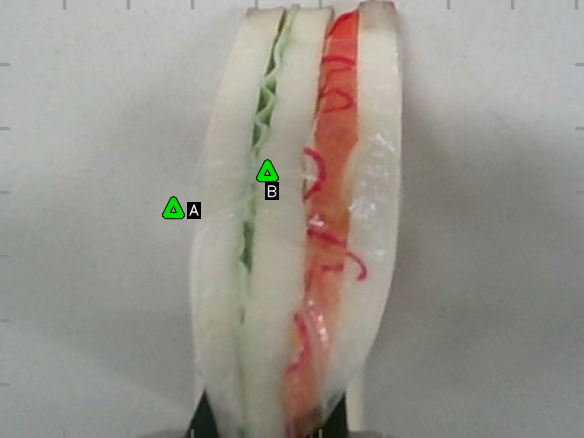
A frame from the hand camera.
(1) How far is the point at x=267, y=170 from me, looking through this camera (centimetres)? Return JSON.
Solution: {"result_cm": 16.5}
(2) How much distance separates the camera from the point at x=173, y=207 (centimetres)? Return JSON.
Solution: {"result_cm": 22.6}
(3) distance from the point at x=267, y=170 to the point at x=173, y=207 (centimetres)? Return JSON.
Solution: {"result_cm": 7.0}
